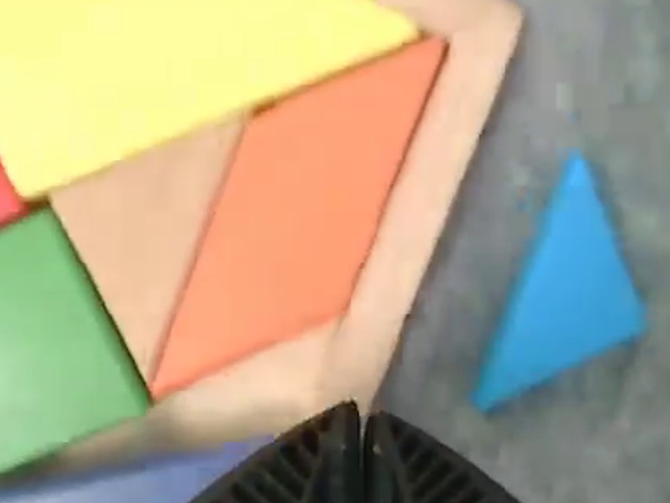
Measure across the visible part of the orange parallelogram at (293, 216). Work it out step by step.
True span ≈ 2.6 cm
Opposite edges: (220, 188), (370, 246)
Span in pixels = √((370 − 220)² + (246 − 188)²) = 161 px
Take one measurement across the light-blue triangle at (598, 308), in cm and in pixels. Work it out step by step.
True span ≈ 2.4 cm
Opposite edges: (520, 277), (643, 327)
Span in pixels = √((643 − 520)² + (327 − 277)²) = 133 px
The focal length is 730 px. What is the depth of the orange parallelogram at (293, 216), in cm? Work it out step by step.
Distance from the camera = focal length × true span ÷ span in pixels = 730 × 2.6 ÷ 161 = 11.8 cm
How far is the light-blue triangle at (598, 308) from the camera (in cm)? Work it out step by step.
Distance from the camera = focal length × true span ÷ span in pixels = 730 × 2.4 ÷ 133 = 13.2 cm
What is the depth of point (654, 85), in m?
0.133
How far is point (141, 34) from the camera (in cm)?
11.3
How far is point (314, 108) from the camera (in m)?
0.117
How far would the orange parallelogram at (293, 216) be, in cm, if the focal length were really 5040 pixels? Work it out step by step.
Distance from the camera = focal length × true span ÷ span in pixels = 5040 × 2.6 ÷ 161 = 81.4 cm
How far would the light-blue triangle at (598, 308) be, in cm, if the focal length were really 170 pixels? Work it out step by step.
Distance from the camera = focal length × true span ÷ span in pixels = 170 × 2.4 ÷ 133 = 3.1 cm
